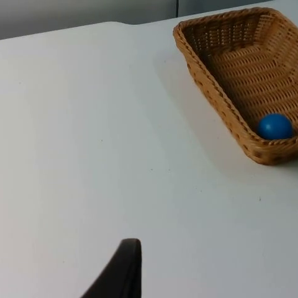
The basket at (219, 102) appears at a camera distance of 50 centimeters.
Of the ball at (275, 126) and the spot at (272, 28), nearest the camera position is the ball at (275, 126).
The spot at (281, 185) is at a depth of 47 centimeters.
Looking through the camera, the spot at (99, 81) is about 63 centimeters away.
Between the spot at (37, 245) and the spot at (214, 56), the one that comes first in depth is the spot at (37, 245).
